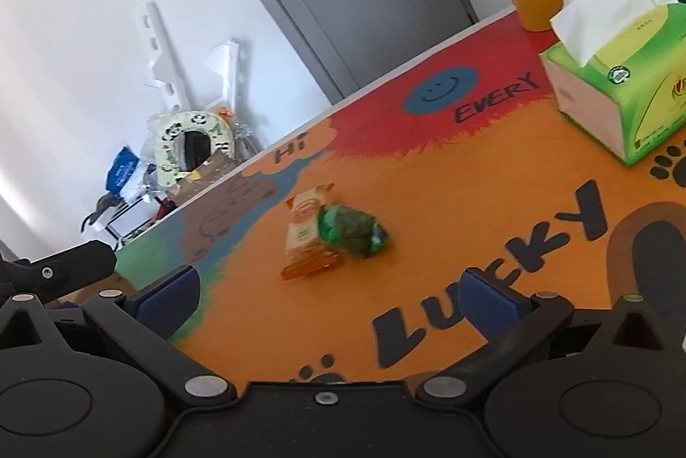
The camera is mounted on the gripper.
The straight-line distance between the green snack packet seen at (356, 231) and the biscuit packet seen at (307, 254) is 0.049 m.
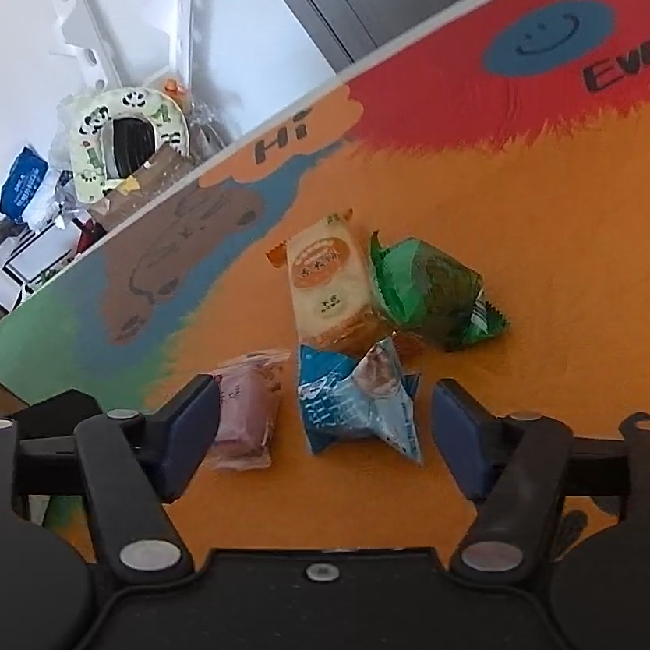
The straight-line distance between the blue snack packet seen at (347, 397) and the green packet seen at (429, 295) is 0.045 m.
